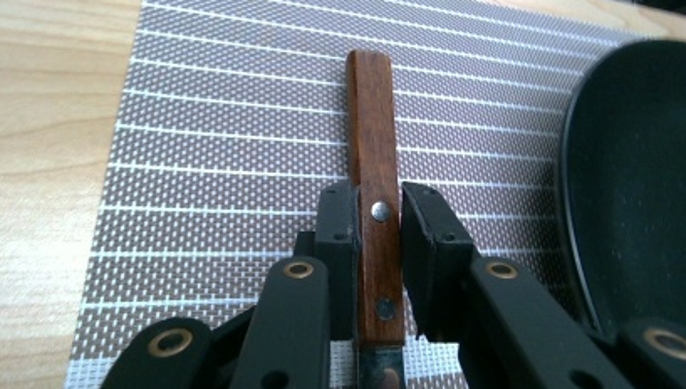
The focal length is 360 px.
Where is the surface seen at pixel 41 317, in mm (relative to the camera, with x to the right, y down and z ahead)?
(-72, 29, 86)

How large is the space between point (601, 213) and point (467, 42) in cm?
9.1

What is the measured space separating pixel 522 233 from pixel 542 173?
0.101ft

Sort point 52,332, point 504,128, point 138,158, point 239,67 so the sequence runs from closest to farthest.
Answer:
1. point 52,332
2. point 138,158
3. point 239,67
4. point 504,128

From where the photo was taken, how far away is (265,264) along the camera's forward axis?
10.4cm

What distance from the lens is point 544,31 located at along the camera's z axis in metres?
0.18

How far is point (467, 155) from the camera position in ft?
0.46

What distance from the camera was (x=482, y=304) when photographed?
6.4cm

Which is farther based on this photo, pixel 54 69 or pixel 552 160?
pixel 552 160

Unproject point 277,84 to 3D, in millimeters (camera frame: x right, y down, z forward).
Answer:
(-23, -39, 129)

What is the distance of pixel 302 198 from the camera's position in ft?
0.38

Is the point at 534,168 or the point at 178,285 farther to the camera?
the point at 534,168

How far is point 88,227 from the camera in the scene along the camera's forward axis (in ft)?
0.32

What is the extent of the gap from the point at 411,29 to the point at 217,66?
85mm

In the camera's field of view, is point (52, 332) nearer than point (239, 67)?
Yes

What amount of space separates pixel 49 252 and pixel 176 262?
3.1cm

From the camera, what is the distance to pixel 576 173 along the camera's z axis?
0.12 metres

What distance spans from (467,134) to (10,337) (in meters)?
0.15

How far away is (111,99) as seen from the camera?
0.364 ft

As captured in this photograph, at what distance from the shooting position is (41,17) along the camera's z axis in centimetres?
11.5

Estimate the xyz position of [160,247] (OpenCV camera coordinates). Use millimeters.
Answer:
(-50, 14, 99)

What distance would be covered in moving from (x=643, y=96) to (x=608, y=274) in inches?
3.40

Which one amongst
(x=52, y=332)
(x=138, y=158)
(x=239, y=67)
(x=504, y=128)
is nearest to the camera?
(x=52, y=332)
